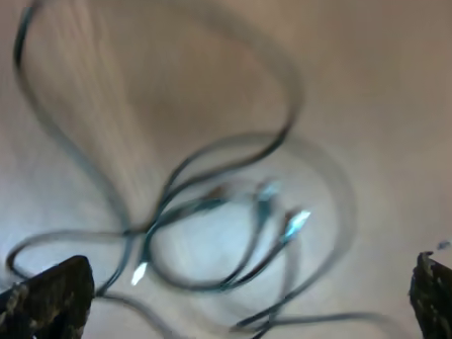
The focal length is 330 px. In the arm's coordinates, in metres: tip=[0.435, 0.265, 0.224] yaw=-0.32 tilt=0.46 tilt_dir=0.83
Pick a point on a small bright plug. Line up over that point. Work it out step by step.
Small bright plug: at (295, 223)
Spot straight below the gripper: (206, 182)
Offset right in the image: about 0.094 m
Offset up in the image: about -0.045 m
Image right, in the arm's axes = (cos(yaw), sin(yaw)) = (cos(-0.32), sin(-0.32)) = (0.949, -0.315)
Image up, in the arm's axes = (-sin(yaw), cos(yaw)) = (0.315, 0.949)
Move = offset right * image right + offset up * image up = 0.094 * (0.949, -0.315) + (-0.045) * (0.315, 0.949) = (0.075, -0.072) m
New position = tip + move = (0.435, 0.265) + (0.075, -0.072) = (0.510, 0.193) m
Length of the move = sqrt(0.075^2 + (-0.072)^2) = 0.104 m
Lined up already (within 0.02 m)? 0.104 >= 0.02, so no
